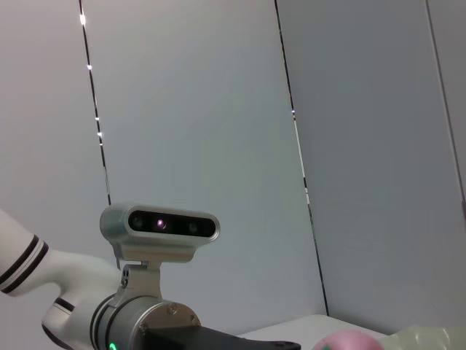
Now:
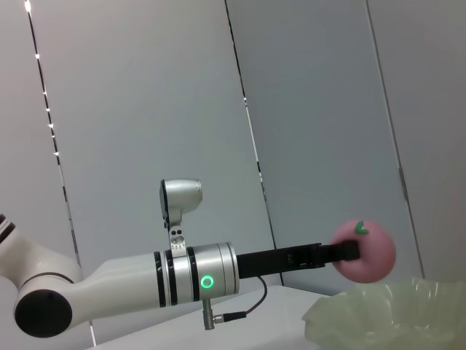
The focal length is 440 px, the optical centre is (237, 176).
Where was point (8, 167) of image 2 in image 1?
[55, 174]
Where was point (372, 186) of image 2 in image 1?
[429, 215]
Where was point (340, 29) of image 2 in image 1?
[400, 44]
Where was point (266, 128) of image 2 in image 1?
[314, 144]
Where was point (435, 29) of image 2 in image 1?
out of view
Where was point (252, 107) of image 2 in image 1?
[300, 120]
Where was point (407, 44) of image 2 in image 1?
out of view
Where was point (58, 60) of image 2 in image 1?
[109, 70]
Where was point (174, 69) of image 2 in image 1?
[222, 81]
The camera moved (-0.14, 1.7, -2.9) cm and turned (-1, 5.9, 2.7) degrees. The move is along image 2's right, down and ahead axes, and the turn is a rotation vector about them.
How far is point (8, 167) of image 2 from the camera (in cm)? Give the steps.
Match in image 1: (55, 174)
Lens distortion: small
Without the rotation = (55, 174) rotated by (1, -5.9, -2.7) degrees = (-1, 176)
Shift in x = -1 − 8 = -9 px, too small to triangulate
Depth ≈ 78.1 cm
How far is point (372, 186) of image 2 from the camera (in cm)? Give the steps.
Match in image 1: (429, 215)
Lens distortion: small
Without the rotation = (429, 215) rotated by (1, -5.9, -2.7) degrees = (378, 198)
Shift in y = 198 − 186 = 12 px
Pixels from centre = 198 − 176 = 22 px
Depth = (focal length × move down − pixels from centre × move ahead) ÷ shift = (440 × 1.7 − 22 × (-2.9)) ÷ 12 = (748 − (-63.8)) ÷ 12 = 811.8 ÷ 12 = 67.6 cm
